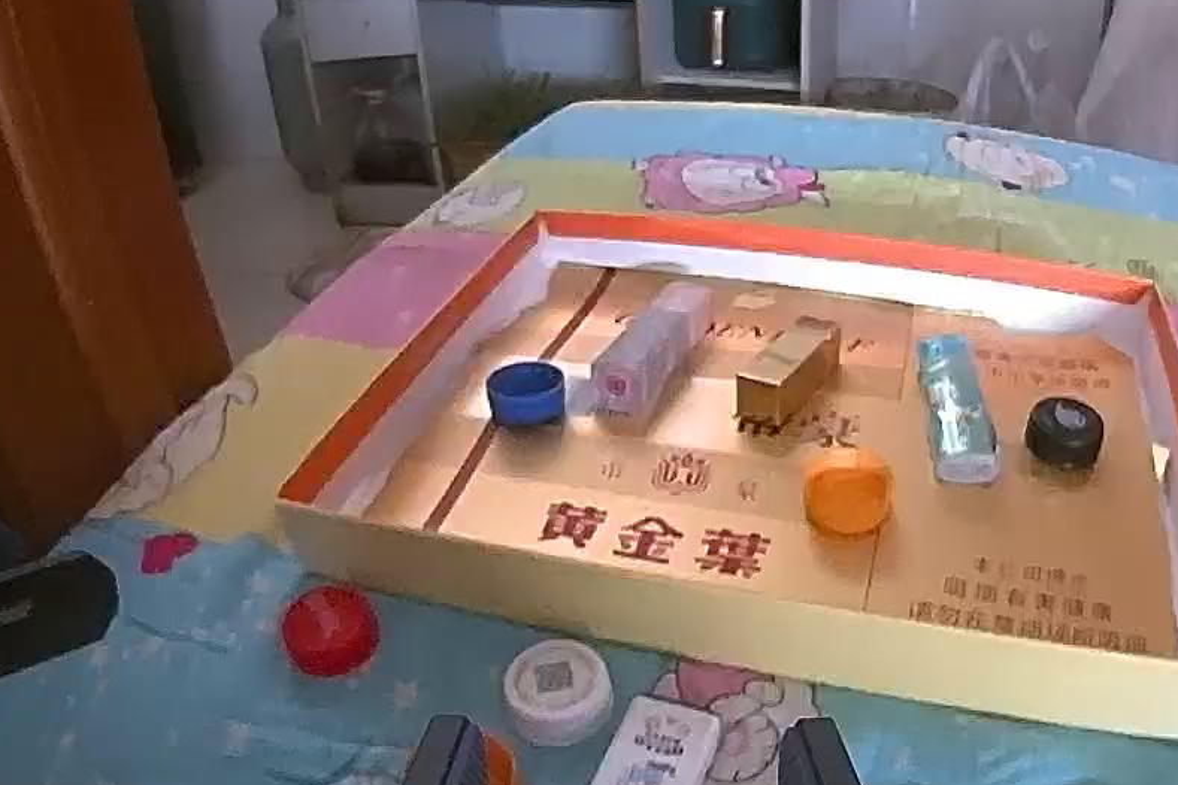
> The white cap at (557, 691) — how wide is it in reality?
Around 3.1 cm, I'd say.
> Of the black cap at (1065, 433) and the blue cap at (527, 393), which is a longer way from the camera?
The blue cap sits farther back.
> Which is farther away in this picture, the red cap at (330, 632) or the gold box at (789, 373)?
That's the gold box.
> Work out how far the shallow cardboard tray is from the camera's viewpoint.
Close to 24.9 cm.
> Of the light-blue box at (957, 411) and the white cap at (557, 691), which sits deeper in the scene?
That's the light-blue box.
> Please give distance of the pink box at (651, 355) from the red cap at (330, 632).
Estimated: 16.1 cm.
